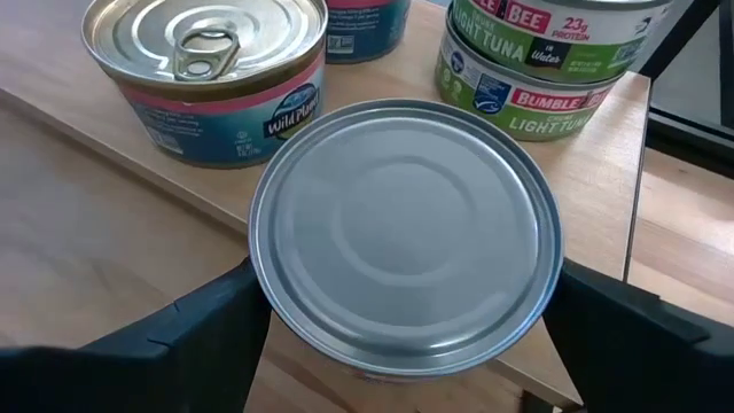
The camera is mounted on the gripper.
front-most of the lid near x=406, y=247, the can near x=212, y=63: The lid
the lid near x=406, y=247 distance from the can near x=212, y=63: 8.9 cm
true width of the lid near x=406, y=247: 7.5 cm
